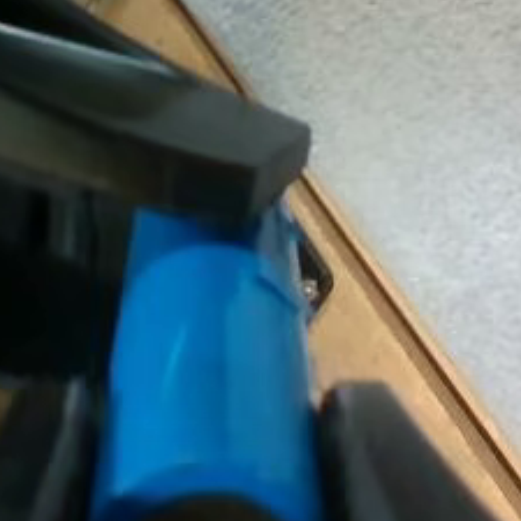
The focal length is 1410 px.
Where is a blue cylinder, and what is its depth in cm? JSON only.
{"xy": [207, 420], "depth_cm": 9.6}
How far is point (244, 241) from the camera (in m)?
0.135
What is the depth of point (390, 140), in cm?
48.1
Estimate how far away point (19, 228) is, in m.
0.181
